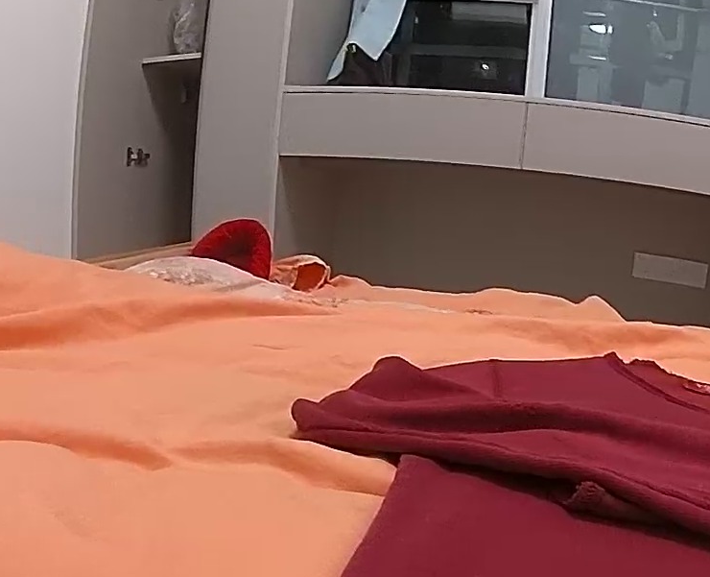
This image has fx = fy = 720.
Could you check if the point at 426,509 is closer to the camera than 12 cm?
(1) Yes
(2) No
2
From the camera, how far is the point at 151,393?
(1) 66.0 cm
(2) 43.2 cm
2
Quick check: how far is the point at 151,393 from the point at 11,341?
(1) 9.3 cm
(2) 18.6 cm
2
